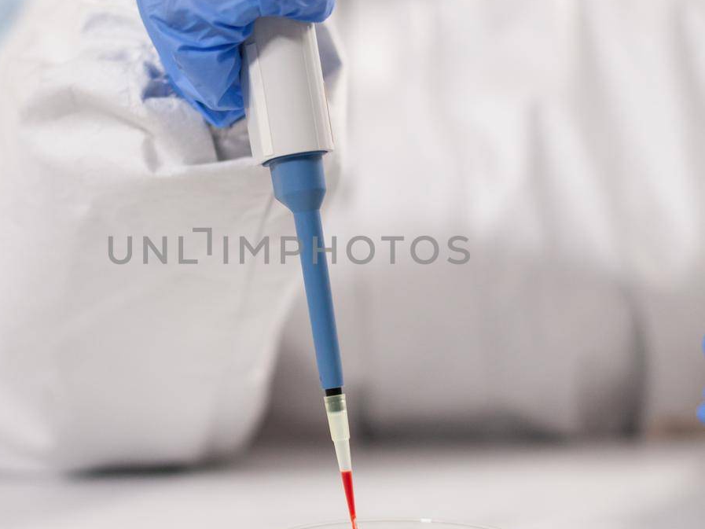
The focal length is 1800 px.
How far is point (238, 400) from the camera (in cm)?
87.6
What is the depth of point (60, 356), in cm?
85.4
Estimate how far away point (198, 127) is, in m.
0.717
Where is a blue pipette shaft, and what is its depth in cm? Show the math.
Location: (314, 262)
Opposite edges: (294, 155), (334, 388)
Span in pixels = sqrt((334 - 294)^2 + (388 - 155)^2) = 236 px
Real span: about 8.1 cm
Depth = focal length * real span / span in pixels = 1800 * 8.1 / 236 = 61.8 cm
